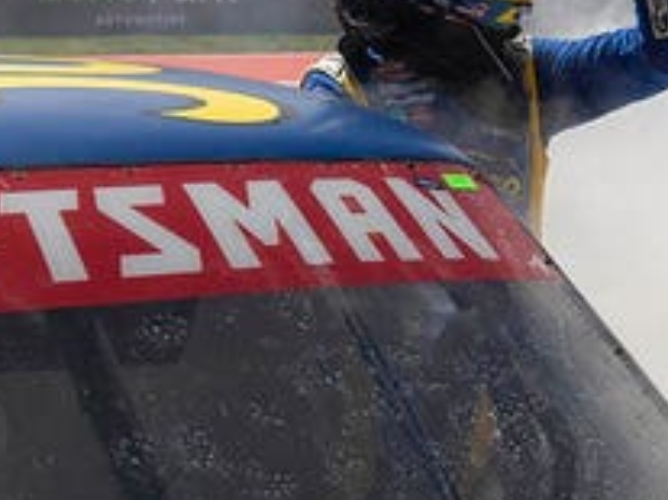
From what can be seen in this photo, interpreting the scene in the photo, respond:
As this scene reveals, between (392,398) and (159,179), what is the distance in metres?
0.35

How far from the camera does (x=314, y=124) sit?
275cm

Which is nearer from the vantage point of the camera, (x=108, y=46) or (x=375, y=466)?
(x=375, y=466)

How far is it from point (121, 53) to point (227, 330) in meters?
17.5

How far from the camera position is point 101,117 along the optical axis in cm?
258

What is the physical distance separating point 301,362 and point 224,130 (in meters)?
0.38

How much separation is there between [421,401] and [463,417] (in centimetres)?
5

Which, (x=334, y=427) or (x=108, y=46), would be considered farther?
(x=108, y=46)

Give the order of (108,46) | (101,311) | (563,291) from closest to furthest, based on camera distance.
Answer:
(101,311) → (563,291) → (108,46)

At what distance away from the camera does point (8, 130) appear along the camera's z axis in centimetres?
247

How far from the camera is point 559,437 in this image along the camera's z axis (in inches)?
97.8

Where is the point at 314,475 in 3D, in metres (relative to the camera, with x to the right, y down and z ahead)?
(-0.02, 0.23, 2.28)

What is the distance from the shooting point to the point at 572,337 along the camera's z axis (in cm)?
264

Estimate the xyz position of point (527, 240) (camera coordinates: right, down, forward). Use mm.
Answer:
(242, -12, 2752)

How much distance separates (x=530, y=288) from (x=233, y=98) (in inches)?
19.5

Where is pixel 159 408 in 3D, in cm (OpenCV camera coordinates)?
(-17, 16, 224)

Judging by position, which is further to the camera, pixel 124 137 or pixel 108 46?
pixel 108 46

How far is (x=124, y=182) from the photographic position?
2.42 metres

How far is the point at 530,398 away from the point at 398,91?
1.60 metres

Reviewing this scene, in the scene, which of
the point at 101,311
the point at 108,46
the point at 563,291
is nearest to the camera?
the point at 101,311

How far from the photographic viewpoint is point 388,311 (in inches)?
96.9

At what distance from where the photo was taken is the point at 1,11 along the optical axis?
19.5 meters

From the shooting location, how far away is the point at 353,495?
2.27m
